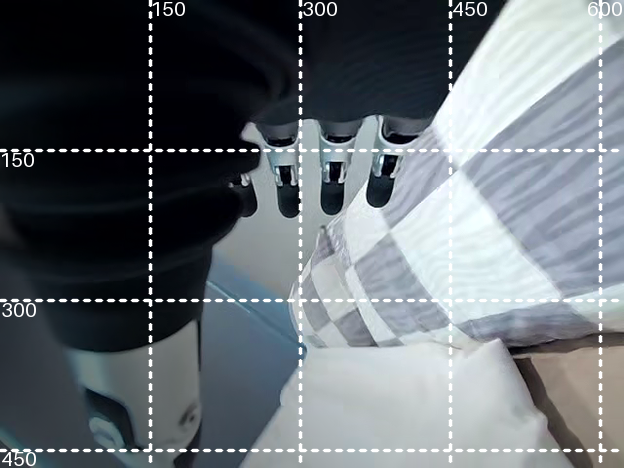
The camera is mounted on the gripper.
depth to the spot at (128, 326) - 9.5 cm
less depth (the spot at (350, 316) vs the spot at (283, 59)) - the spot at (283, 59)
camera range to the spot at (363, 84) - 7.9 cm
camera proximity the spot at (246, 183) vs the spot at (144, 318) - the spot at (144, 318)
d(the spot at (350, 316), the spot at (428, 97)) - 59.7 cm
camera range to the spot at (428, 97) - 8.6 cm
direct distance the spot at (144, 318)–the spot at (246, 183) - 10.5 cm
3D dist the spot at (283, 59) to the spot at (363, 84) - 2.6 cm
